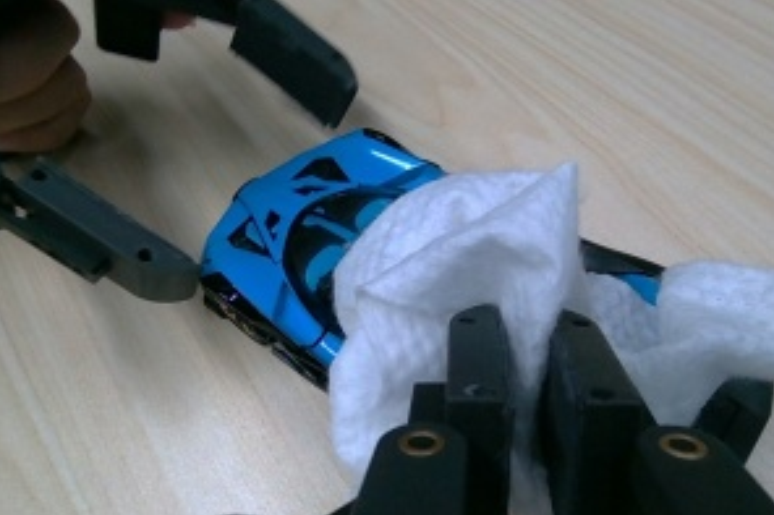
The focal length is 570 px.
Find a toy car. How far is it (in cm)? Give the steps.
Pixel: (302, 210)
Edges: (252, 336), (367, 131)
Size in pixels = sqrt((367 - 252)^2 + (336 - 131)^2) = 235 px
True size: about 6.8 cm
Distance from the camera = focal length * true size / size in pixels = 570 * 6.8 / 235 = 16.5 cm
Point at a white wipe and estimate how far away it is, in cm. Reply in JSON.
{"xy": [469, 244], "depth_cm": 9.3}
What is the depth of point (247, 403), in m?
0.152
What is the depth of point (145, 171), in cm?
20.4
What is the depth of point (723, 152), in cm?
18.2
